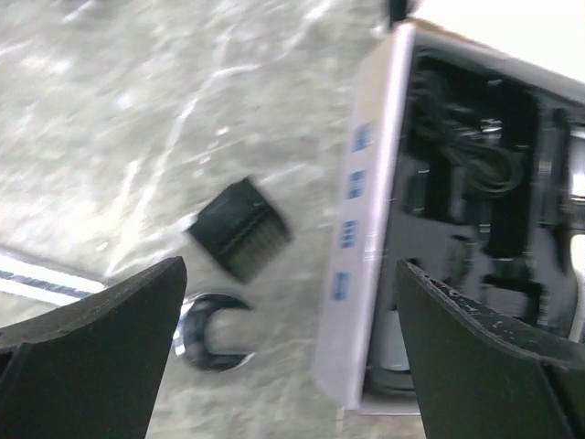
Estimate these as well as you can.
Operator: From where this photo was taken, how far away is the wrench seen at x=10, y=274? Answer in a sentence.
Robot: The z-distance from the camera to the wrench seen at x=10, y=274 is 20.6 centimeters.
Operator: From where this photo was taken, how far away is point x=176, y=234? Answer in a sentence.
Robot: The z-distance from the camera to point x=176, y=234 is 23.2 centimeters.
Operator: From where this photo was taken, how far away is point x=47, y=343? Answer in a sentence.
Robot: The z-distance from the camera to point x=47, y=343 is 7.2 centimeters.
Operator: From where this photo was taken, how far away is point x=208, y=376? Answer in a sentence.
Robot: The z-distance from the camera to point x=208, y=376 is 23.3 centimeters.
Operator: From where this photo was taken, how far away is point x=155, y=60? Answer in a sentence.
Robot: The z-distance from the camera to point x=155, y=60 is 23.3 centimeters.
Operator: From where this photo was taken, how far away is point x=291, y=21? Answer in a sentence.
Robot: The z-distance from the camera to point x=291, y=21 is 25.7 centimeters.
